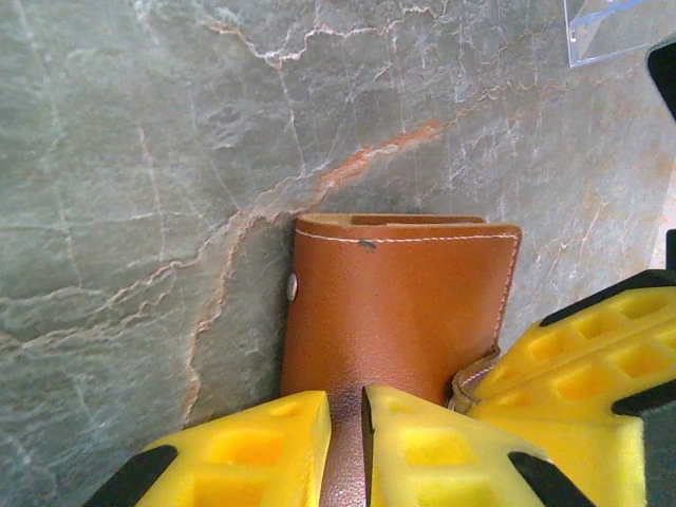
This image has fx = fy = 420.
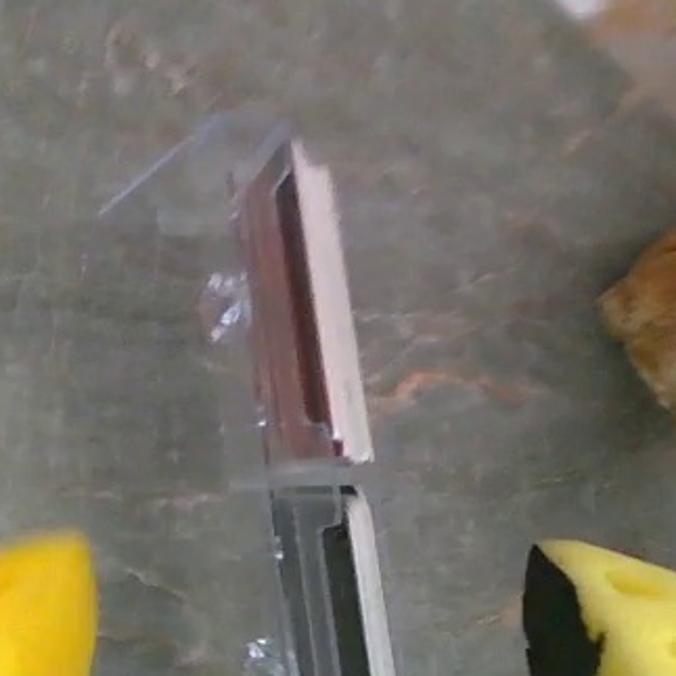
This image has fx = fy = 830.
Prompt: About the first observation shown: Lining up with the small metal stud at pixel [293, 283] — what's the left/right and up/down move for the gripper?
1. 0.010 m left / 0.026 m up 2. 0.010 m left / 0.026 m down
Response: 1.

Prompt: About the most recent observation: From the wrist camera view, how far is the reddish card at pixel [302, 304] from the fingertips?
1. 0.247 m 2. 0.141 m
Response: 2.

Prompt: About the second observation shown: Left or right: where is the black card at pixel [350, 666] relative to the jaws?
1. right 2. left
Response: 1.

